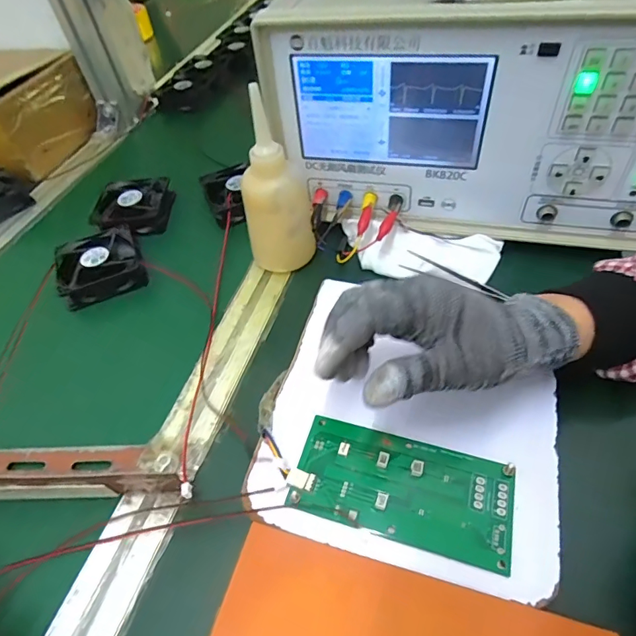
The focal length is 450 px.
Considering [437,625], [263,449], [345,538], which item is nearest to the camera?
[437,625]

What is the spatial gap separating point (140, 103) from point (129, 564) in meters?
0.65

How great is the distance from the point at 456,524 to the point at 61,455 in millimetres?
286

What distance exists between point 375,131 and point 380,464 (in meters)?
0.28

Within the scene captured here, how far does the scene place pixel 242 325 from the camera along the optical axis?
40.4cm

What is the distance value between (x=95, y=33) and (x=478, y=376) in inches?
25.51

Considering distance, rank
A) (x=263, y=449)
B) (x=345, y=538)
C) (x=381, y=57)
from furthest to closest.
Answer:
1. (x=381, y=57)
2. (x=263, y=449)
3. (x=345, y=538)

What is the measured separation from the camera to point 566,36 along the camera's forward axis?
29.7 cm

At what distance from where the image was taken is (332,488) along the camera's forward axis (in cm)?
28.5

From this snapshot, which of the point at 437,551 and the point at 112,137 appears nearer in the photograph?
the point at 437,551

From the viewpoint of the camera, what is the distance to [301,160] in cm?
42.6

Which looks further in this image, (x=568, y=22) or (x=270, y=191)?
(x=270, y=191)

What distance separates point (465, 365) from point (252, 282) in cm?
24.5

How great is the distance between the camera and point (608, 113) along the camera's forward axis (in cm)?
32.3

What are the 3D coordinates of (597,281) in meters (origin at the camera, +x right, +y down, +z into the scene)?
(0.196, -0.025, 0.315)

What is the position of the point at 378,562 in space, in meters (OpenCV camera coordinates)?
(0.035, 0.142, 0.257)

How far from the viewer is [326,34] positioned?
0.34 m

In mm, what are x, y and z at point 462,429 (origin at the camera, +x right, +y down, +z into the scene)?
(101, 79, 313)

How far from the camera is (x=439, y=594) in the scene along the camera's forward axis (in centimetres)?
24.5

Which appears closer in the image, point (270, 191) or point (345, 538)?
point (345, 538)

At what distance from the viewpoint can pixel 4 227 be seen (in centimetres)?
54.6

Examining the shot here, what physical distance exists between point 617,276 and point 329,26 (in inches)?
10.75

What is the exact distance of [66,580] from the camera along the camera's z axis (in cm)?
30.9
